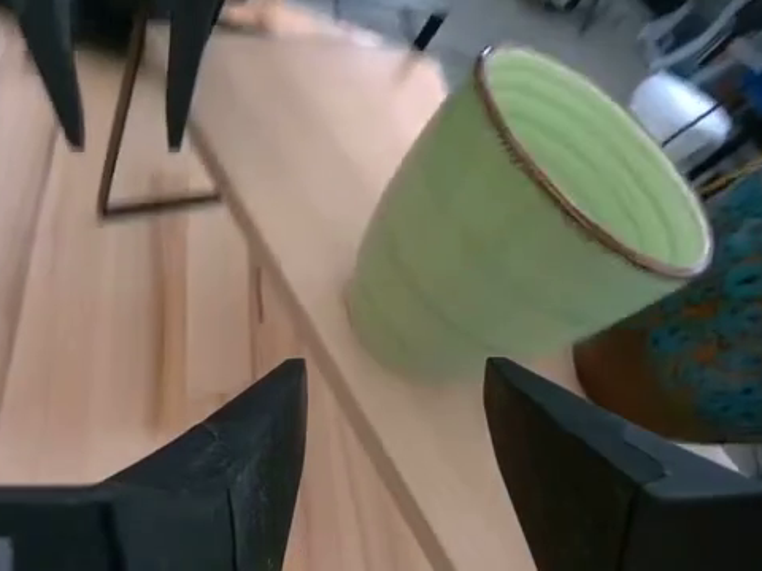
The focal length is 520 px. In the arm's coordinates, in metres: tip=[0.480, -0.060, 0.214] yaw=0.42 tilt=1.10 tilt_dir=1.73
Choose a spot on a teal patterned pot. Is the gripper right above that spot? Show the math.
Teal patterned pot: at (729, 365)
Spot straight below the gripper: (180, 561)
Gap right in the image ≈ 0.142 m
Gap up in the image ≈ 0.040 m
Image right, in the arm's axes = (cos(yaw), sin(yaw)) = (cos(0.42), sin(0.42)) = (0.913, 0.408)
Image up, in the arm's axes = (-sin(yaw), cos(yaw)) = (-0.408, 0.913)
Move = gap right · image right + gap up · image up = 0.142 · (0.913, 0.408) + 0.040 · (-0.408, 0.913) = (0.113, 0.094) m
New position = tip + move = (0.480, -0.060) + (0.113, 0.094) = (0.593, 0.034) m
Distance to move = √(0.113² + 0.094²) = 0.147 m
Lined up (within 0.02 m)? 0.147 ≥ 0.02, so no
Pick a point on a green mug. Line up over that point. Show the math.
Green mug: at (538, 230)
Spot straight below the gripper: (180, 561)
Gap right in the image ≈ 0.032 m
Gap up in the image ≈ 0.039 m
Image right, in the arm's axes = (cos(yaw), sin(yaw)) = (cos(0.42), sin(0.42)) = (0.913, 0.408)
Image up, in the arm's axes = (-sin(yaw), cos(yaw)) = (-0.408, 0.913)
Move = gap right · image right + gap up · image up = 0.032 · (0.913, 0.408) + 0.039 · (-0.408, 0.913) = (0.013, 0.049) m
New position = tip + move = (0.480, -0.060) + (0.013, 0.049) = (0.493, -0.011) m
Distance to move = √(0.013² + 0.049²) = 0.051 m
Lined up before moving (within 0.02 m)? 0.051 ≥ 0.02, so no
